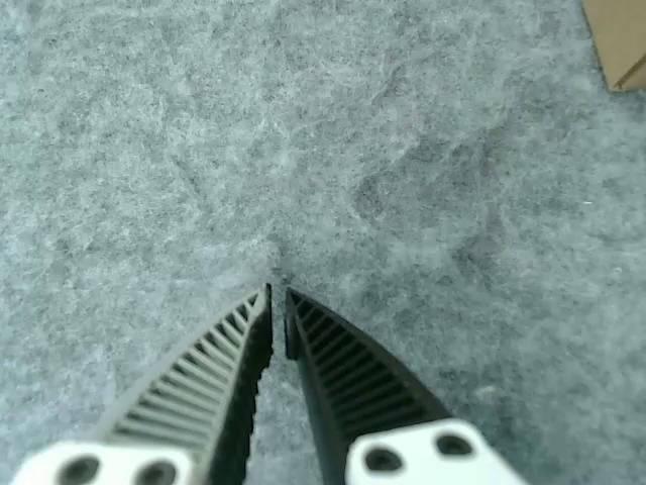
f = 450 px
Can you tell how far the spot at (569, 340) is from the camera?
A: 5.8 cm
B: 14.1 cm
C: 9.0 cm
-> B: 14.1 cm
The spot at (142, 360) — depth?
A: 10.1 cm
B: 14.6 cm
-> B: 14.6 cm
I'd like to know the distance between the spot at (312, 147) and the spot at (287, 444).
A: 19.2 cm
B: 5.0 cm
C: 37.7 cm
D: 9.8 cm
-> D: 9.8 cm
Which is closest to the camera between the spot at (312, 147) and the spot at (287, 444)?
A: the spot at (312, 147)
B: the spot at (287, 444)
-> B: the spot at (287, 444)
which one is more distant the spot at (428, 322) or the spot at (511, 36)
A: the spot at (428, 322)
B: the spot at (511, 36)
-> B: the spot at (511, 36)
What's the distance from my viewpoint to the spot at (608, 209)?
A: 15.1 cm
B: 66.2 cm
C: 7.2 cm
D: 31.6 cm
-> A: 15.1 cm
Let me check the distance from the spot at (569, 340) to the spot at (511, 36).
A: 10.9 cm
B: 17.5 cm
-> A: 10.9 cm
